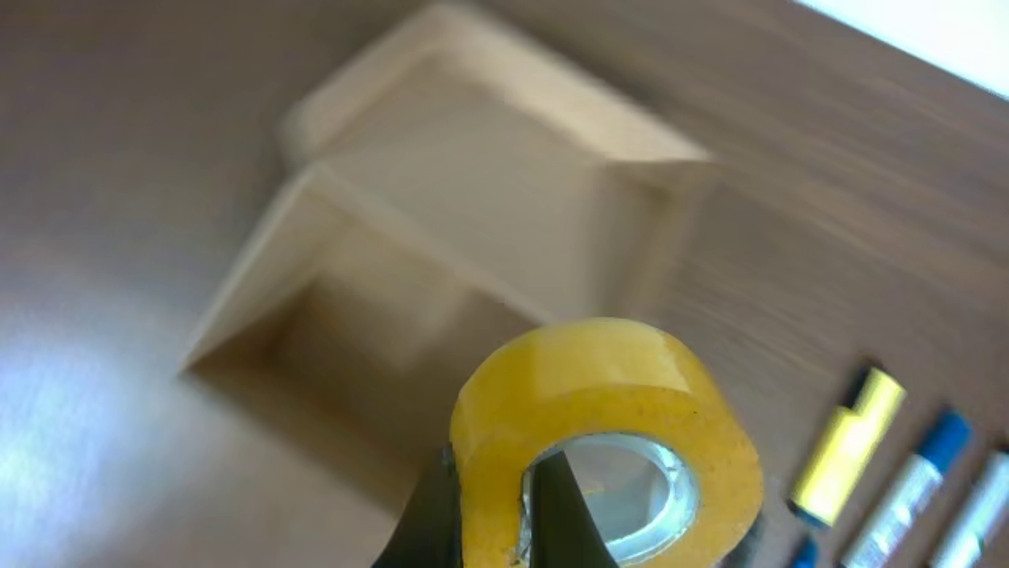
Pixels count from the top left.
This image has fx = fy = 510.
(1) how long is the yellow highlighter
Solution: 4.6 in
